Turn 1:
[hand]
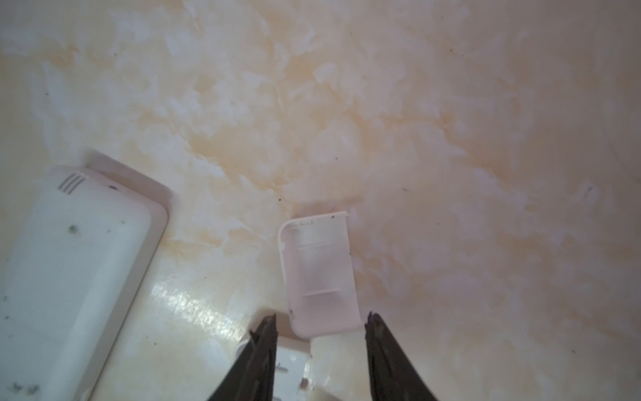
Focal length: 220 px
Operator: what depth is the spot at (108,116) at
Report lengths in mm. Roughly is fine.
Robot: 118 mm.
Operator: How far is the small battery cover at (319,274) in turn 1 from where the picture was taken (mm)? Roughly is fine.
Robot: 120 mm.
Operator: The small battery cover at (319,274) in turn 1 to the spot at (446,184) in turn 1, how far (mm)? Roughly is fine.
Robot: 82 mm.
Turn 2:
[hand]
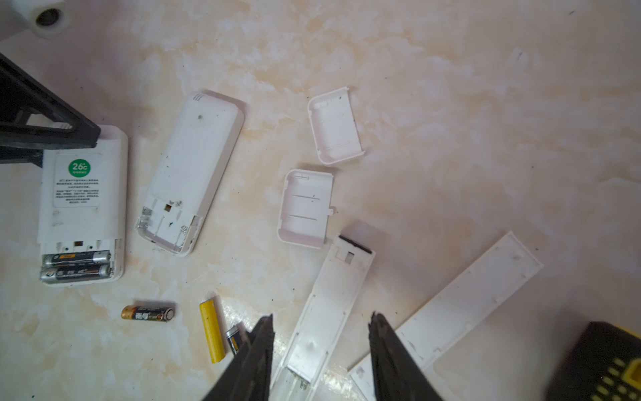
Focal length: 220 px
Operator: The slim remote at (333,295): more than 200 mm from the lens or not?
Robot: No.
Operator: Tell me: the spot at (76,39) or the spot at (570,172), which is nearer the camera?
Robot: The spot at (570,172).
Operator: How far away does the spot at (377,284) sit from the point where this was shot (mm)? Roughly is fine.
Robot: 169 mm.
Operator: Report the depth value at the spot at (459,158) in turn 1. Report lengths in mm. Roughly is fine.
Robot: 120 mm.
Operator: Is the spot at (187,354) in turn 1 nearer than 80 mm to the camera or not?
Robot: No.
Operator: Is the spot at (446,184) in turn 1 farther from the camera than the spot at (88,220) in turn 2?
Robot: No.
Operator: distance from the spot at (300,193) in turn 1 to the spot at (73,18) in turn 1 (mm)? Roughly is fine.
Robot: 146 mm.
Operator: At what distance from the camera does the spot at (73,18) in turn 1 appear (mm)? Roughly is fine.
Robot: 117 mm.
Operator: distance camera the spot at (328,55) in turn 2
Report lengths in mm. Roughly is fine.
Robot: 198 mm.
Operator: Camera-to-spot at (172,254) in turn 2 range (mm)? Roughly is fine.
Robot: 187 mm.
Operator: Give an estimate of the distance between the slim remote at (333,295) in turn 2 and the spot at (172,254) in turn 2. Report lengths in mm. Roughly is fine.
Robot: 138 mm.
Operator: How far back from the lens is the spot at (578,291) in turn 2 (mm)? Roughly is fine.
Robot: 149 mm.
